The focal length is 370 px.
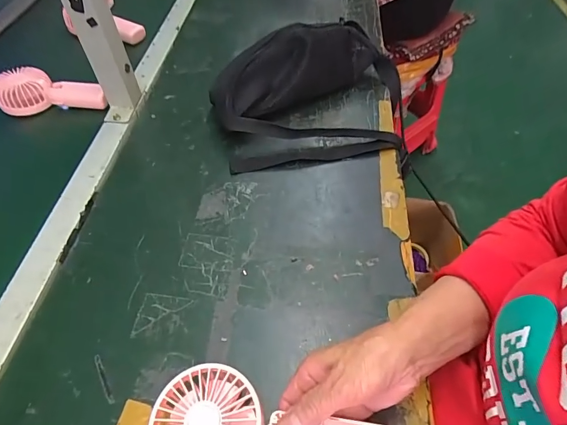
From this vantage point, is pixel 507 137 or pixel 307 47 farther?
pixel 507 137

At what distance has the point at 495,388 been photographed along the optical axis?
27.1 centimetres

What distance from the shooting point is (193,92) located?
0.599 m

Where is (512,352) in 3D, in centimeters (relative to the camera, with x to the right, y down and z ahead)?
(14.5, 8.9, 24.2)

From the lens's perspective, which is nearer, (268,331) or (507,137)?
(268,331)

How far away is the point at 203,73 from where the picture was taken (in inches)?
25.20

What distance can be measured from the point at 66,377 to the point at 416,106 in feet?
4.138

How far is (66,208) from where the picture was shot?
458 mm

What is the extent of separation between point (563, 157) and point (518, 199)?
0.227 m

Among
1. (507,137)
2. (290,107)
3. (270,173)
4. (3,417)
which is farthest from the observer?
(507,137)

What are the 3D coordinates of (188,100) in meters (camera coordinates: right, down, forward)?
(-0.154, -0.182, 0.591)

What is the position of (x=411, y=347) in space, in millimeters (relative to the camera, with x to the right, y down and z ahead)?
(96, 102, 285)

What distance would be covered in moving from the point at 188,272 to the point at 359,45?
1.424ft

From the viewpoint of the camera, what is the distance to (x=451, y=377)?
0.350 metres

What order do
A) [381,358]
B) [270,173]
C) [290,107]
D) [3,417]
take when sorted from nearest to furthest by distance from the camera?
[381,358], [3,417], [270,173], [290,107]

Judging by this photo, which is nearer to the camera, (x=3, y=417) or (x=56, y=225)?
(x=3, y=417)

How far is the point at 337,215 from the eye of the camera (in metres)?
0.454

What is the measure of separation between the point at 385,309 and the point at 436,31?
0.958 metres

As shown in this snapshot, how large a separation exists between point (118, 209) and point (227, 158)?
159 millimetres

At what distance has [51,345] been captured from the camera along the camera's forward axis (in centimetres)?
36.1

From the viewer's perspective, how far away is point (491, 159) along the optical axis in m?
1.432

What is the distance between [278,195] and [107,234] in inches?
8.54

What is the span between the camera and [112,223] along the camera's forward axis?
1.495ft
